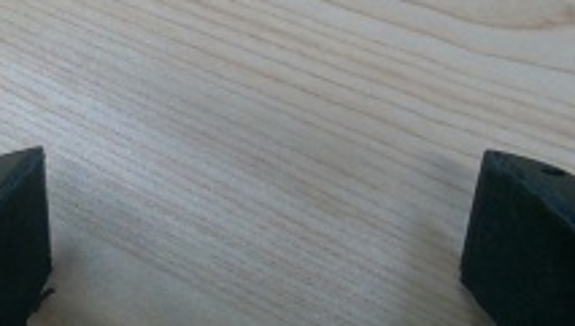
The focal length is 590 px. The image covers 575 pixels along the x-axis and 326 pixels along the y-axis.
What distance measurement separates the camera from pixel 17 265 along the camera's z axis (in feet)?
0.246

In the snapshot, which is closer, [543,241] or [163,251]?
[543,241]

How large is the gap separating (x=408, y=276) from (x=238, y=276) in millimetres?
30

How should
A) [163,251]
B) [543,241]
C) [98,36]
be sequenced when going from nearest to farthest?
[543,241] < [163,251] < [98,36]

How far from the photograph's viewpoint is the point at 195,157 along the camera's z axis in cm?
11.2

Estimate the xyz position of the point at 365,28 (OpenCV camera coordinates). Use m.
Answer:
(0.017, -0.030, 0.133)

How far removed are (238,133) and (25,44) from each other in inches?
2.01

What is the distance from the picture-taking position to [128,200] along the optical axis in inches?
4.19

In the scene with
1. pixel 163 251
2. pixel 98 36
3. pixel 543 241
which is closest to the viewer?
pixel 543 241

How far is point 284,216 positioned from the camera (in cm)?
10.9

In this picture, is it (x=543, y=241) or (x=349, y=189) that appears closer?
(x=543, y=241)

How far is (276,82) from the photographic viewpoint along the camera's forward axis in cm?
12.3

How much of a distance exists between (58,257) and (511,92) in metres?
0.096

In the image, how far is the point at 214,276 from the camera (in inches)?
4.01

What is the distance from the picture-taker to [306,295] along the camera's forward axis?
0.103 metres

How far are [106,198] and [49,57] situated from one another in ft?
0.119

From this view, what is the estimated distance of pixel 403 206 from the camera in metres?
0.113

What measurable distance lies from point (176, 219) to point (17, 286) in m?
0.036

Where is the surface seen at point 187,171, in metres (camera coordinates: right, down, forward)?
(-0.019, 0.002, 0.111)

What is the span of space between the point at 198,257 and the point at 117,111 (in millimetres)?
35

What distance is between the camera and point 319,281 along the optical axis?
0.342 feet

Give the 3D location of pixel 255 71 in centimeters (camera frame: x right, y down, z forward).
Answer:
(-0.7, -1.9, 12.4)

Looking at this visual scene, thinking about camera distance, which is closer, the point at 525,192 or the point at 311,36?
the point at 525,192
